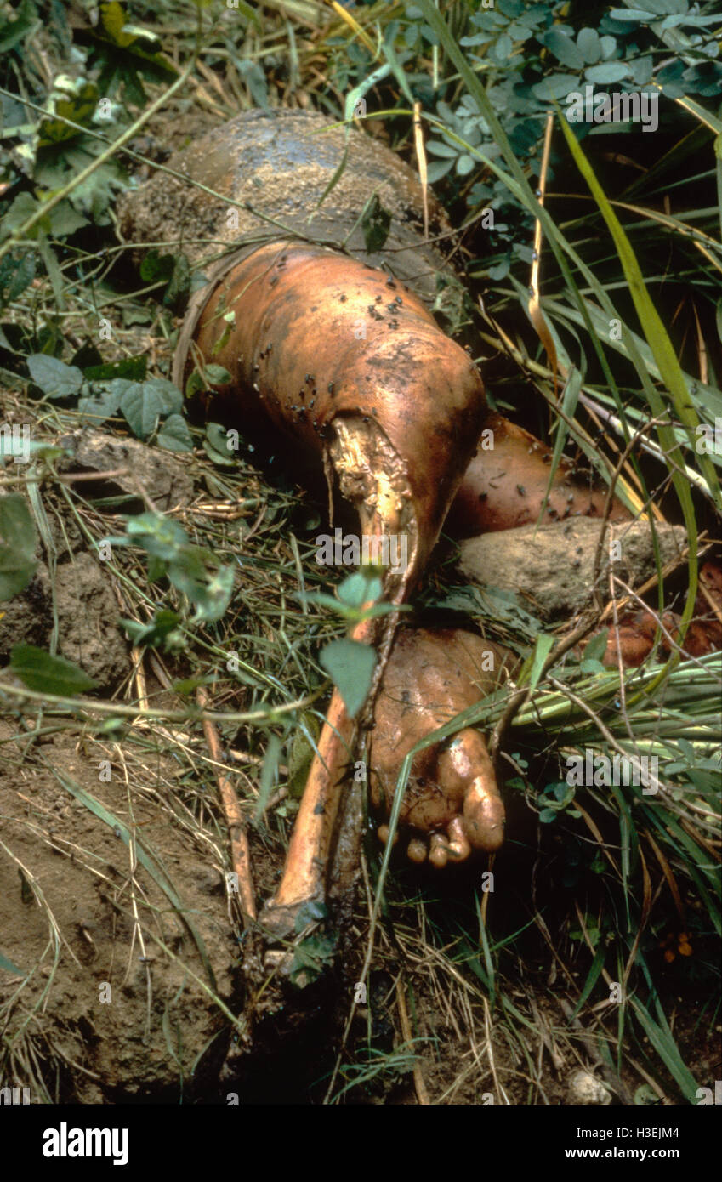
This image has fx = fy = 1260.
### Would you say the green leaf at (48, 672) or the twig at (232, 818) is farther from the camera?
The twig.

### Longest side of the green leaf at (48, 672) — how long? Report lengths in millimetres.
Around 55 mm.

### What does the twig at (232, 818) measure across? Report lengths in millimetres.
Around 12 mm.

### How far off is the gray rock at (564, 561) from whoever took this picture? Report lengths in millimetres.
Around 1249 mm.

